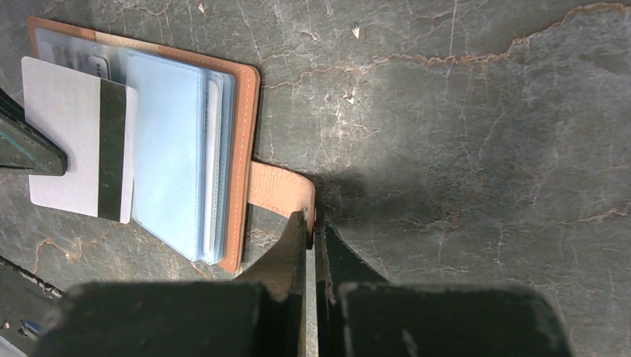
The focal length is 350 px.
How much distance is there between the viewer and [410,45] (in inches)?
4.62

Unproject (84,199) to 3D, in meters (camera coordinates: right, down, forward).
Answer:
(-0.132, 0.012, 0.198)

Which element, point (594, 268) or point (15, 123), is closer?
point (594, 268)

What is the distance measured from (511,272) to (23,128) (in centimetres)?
22.9

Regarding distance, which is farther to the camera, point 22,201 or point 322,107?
point 22,201

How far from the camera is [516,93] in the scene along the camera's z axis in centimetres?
10.8

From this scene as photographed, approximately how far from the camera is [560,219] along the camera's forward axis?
0.368 feet

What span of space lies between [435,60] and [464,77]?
11 mm

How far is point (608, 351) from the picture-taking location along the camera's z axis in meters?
0.117

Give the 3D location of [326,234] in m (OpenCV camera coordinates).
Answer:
(0.004, 0.018, 0.114)

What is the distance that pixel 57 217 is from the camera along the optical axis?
26.3 cm

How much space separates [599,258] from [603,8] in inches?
2.93

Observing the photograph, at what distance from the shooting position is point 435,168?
125 millimetres

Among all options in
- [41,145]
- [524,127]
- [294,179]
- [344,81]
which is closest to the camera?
[524,127]

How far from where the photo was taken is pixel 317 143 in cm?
14.4

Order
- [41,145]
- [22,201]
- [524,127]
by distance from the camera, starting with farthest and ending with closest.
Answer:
1. [22,201]
2. [41,145]
3. [524,127]

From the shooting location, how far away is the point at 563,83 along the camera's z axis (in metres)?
0.101

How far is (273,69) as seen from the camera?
14.3 centimetres

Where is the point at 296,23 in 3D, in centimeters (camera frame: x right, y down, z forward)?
(-0.7, -5.9, 13.3)

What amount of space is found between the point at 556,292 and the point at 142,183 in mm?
193

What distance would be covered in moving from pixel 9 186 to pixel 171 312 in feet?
1.139

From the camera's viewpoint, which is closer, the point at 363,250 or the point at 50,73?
the point at 363,250
